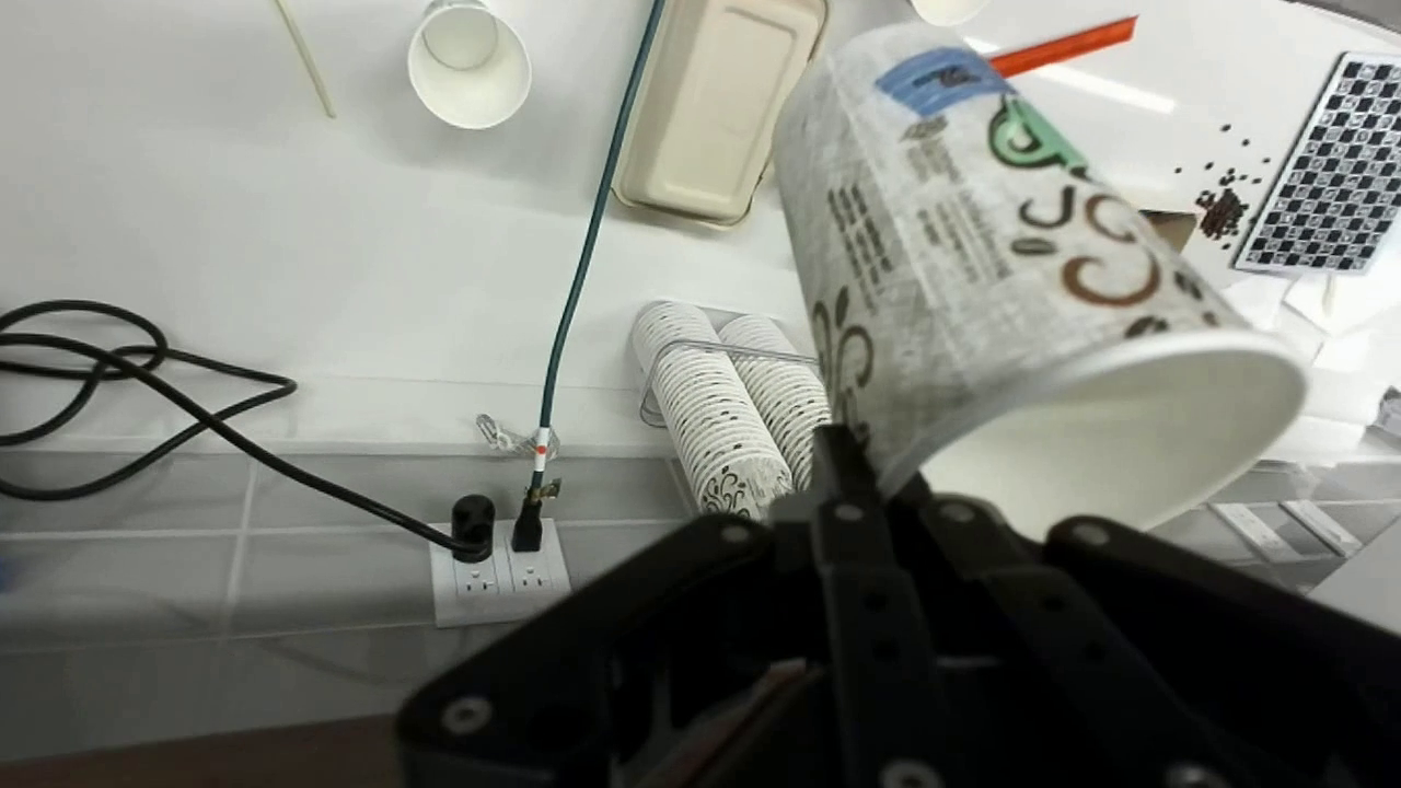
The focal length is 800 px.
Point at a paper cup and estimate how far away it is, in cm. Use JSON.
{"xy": [1048, 375], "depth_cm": 12.9}
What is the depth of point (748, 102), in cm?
71.2
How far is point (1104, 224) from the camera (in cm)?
14.9
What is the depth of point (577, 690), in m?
0.09
